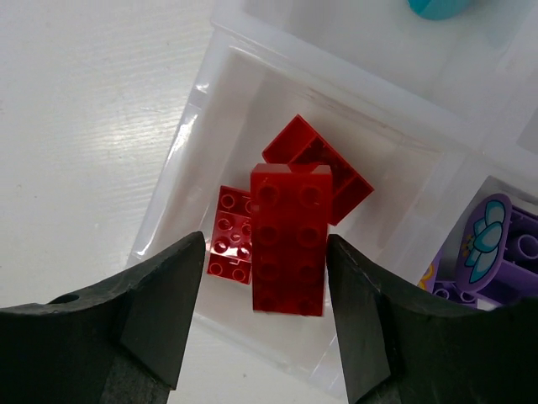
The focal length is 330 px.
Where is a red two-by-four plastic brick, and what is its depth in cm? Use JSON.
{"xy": [290, 194], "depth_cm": 12.8}
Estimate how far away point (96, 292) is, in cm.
8.1
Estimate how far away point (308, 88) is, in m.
0.140
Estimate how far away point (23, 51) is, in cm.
23.0
